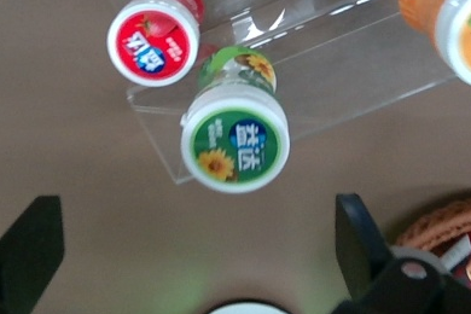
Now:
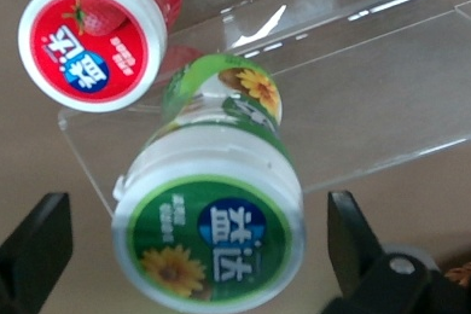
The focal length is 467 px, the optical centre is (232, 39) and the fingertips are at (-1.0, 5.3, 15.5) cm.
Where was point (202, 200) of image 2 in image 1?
[231, 121]
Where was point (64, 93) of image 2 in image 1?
[136, 75]
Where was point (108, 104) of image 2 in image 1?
[165, 80]
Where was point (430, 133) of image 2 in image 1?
[375, 94]
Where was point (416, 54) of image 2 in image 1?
[362, 41]
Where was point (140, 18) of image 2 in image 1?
[185, 25]
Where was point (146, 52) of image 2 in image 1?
[189, 46]
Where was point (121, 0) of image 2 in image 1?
[172, 14]
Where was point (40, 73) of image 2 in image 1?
[121, 62]
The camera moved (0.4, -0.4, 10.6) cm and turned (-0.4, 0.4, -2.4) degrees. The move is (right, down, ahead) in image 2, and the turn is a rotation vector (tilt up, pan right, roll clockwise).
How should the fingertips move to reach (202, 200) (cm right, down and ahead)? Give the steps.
Match in image 1: (231, 121)
Lens distortion: small
With the camera's turn undone = (231, 121) rotated by (0.4, -0.4, 2.4) degrees = (224, 117)
Shift in y = 117 - 200 = -83 px
Pixels from centre = 117 - 39 = 78 px
Depth = (focal length · move down - pixels from centre · move ahead) / shift = (467 · (-0.4) - 78 · 10.6) / (-83) = (-186.8 - 826.8) / (-83) = -1013.6 / (-83) = 12.2 cm
Right of the camera = (x - centre x) · depth / focal length = (202 - 232) · 12.2 / 467 = -0.8 cm
Down from the camera = (y - centre y) · depth / focal length = (200 - 39) · 12.2 / 467 = 4.2 cm
From the fingertips = (right, down, depth) - fingertips = (-0.8, 4.2, 12.2) - (-1.0, 5.3, 15.5) = (0.2, -1.1, -3.3) cm
Is that point where the fingertips would close? maybe
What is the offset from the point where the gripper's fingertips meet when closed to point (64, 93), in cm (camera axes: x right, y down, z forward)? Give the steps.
Match in image 1: (136, 75)
Lens distortion: small
With the camera's turn undone = (136, 75) rotated by (0.4, -0.4, 2.4) degrees = (131, 68)
Shift in x = 131 - 64 = 67 px
Pixels from centre = 131 - 232 = -101 px
Depth = (focal length · move right - pixels from centre · move ahead) / shift = (467 · 0.4 - (-101) · 10.6) / 67 = (186.8 - (-1070.6)) / 67 = 1257.4 / 67 = 18.8 cm
Right of the camera = (x - centre x) · depth / focal length = (64 - 232) · 18.8 / 467 = -6.8 cm
Down from the camera = (y - centre y) · depth / focal length = (93 - 39) · 18.8 / 467 = 2.2 cm
From the fingertips = (right, down, depth) - fingertips = (-6.8, 2.2, 18.8) - (-1.0, 5.3, 15.5) = (-5.8, -3.1, 3.3) cm
Is that point where the fingertips would close? no
